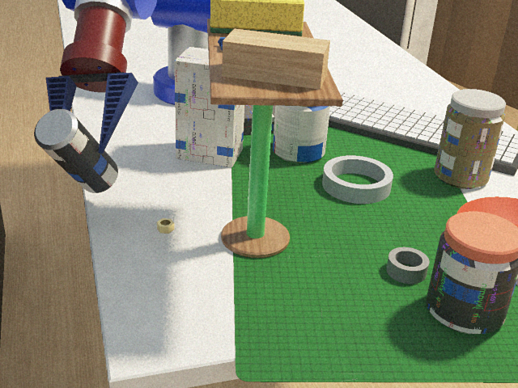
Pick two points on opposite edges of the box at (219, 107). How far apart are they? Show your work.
Real size ≈ 10.1 cm
Edge pixels: (175, 107), (244, 107)
Size in pixels = 244 − 175 = 69 px
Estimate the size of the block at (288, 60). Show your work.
Real size ≈ 10.1 cm
Edge pixels: (223, 52), (327, 65)
Size in pixels = √((327 − 223)² + (65 − 52)²) = 105 px
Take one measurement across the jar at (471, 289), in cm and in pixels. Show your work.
Real size ≈ 12.8 cm
Edge pixels: (462, 332), (488, 213)
Size in pixels = √((488 − 462)² + (332 − 213)²) = 122 px
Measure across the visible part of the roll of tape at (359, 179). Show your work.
Real size ≈ 9.5 cm
Edge pixels: (323, 174), (391, 184)
Size in pixels = √((391 − 323)² + (184 − 174)²) = 69 px
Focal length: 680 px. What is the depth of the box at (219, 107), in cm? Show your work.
Distance from the camera = focal length × real size ÷ size in pixels = 680 × 10.1 ÷ 69 = 99.5 cm
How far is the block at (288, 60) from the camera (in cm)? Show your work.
Distance from the camera = focal length × real size ÷ size in pixels = 680 × 10.1 ÷ 105 = 65.4 cm
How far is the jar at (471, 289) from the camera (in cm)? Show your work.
Distance from the camera = focal length × real size ÷ size in pixels = 680 × 12.8 ÷ 122 = 71.3 cm
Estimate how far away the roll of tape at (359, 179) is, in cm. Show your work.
Distance from the camera = focal length × real size ÷ size in pixels = 680 × 9.5 ÷ 69 = 93.6 cm
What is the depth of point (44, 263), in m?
2.137
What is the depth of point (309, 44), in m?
0.652
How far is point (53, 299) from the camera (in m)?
1.990
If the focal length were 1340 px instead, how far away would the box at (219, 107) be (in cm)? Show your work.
Distance from the camera = focal length × real size ÷ size in pixels = 1340 × 10.1 ÷ 69 = 196.1 cm
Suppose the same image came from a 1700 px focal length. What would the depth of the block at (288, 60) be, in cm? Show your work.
Distance from the camera = focal length × real size ÷ size in pixels = 1700 × 10.1 ÷ 105 = 163.5 cm
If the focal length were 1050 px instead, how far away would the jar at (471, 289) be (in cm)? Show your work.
Distance from the camera = focal length × real size ÷ size in pixels = 1050 × 12.8 ÷ 122 = 110.2 cm
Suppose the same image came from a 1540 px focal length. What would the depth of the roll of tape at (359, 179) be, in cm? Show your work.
Distance from the camera = focal length × real size ÷ size in pixels = 1540 × 9.5 ÷ 69 = 212.0 cm
